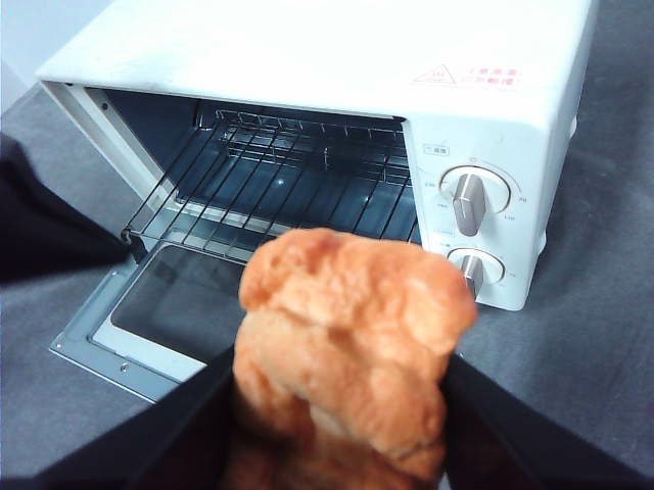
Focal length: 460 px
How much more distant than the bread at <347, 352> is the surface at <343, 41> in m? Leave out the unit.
0.173
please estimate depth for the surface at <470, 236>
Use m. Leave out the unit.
0.252
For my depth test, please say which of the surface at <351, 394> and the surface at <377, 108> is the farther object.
surface at <377, 108>
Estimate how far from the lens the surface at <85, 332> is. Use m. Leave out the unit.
0.413
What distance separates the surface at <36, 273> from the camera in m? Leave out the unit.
0.215
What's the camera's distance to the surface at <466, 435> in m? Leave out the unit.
0.091
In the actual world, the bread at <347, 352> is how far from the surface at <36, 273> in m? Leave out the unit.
0.187
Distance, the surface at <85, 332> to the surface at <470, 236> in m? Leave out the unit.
0.348
